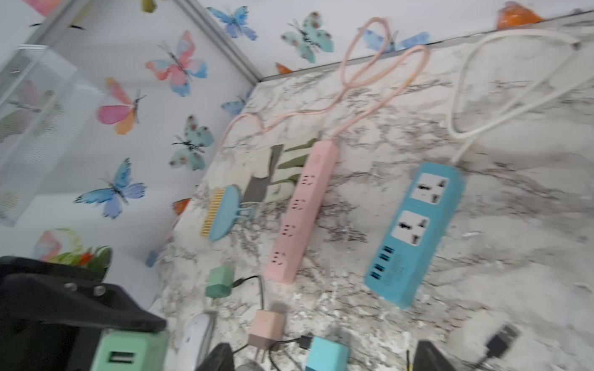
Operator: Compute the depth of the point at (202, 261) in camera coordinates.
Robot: About 59.4 centimeters
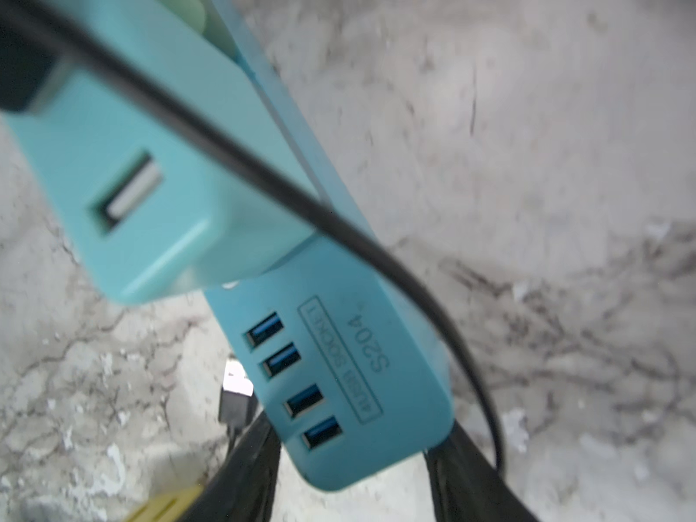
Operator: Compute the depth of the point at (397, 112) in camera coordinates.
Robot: About 10.1 centimeters
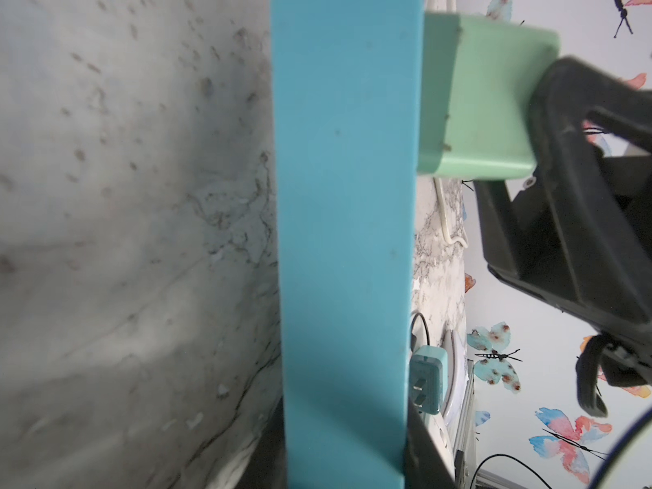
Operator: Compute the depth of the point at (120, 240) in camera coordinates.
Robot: About 6.6 centimeters
